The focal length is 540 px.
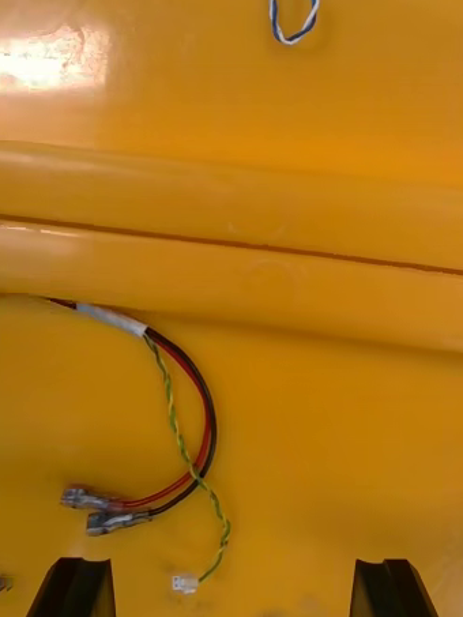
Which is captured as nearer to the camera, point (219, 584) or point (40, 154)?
point (40, 154)

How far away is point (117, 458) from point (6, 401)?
44mm

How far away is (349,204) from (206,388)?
0.300 feet

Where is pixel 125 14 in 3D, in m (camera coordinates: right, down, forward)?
(-0.032, -0.090, 0.164)

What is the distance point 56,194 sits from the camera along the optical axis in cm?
10.9

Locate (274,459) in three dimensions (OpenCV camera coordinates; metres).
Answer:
(0.014, 0.050, 0.178)

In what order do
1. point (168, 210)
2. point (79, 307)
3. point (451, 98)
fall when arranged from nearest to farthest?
point (168, 210) → point (451, 98) → point (79, 307)

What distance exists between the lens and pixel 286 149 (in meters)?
0.164

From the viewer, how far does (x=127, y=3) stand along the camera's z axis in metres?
0.163

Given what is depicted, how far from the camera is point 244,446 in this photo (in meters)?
0.178

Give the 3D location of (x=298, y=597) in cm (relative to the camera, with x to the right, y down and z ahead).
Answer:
(2.3, 10.0, 18.3)

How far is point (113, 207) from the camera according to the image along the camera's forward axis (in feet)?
0.355

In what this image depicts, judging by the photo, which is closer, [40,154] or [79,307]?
[40,154]

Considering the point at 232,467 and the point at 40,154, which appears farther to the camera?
the point at 232,467

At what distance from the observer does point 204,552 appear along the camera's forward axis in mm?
185

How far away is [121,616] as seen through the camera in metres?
0.192

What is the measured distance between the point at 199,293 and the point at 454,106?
10.3 cm

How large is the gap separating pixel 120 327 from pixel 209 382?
0.112ft

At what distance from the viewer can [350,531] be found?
0.178 meters

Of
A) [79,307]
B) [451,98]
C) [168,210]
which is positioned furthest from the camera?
[79,307]

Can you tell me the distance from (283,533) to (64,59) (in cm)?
17.0

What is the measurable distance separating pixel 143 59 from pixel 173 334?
3.39 inches

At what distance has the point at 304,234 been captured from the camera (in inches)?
4.11
